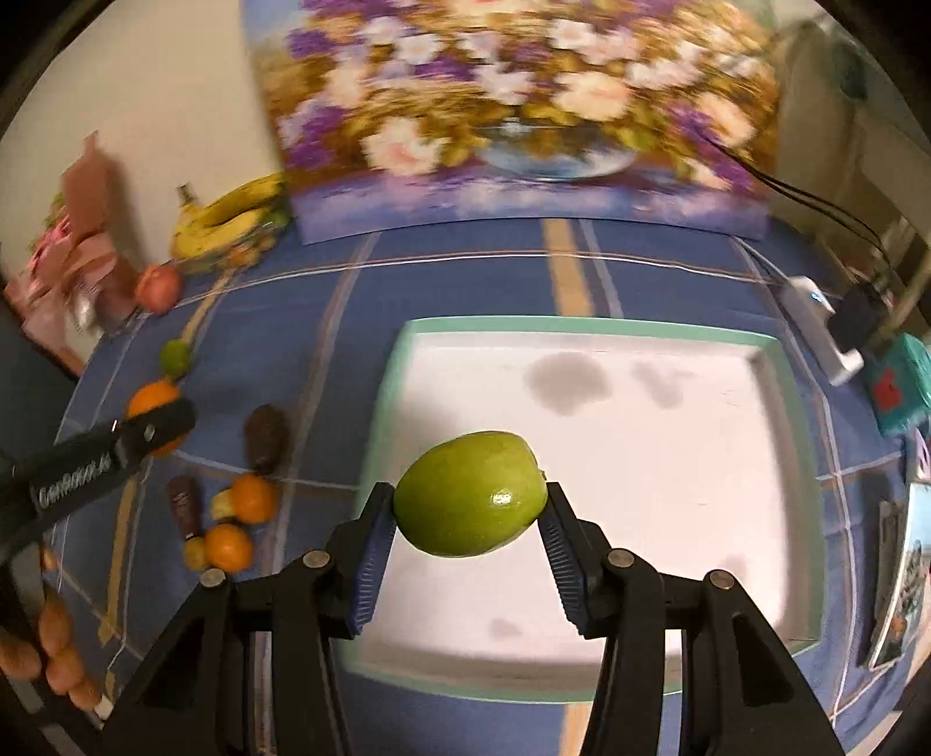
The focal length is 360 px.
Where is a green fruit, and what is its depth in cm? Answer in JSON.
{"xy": [476, 489], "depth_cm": 9.6}
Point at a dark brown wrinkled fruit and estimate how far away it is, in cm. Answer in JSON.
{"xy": [266, 426], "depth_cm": 22.5}
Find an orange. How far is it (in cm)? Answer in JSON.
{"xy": [253, 494], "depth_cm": 20.3}
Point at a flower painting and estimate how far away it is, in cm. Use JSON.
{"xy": [408, 111], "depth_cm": 27.0}
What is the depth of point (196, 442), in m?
0.259
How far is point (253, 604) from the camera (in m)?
0.061
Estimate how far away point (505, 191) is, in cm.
33.2
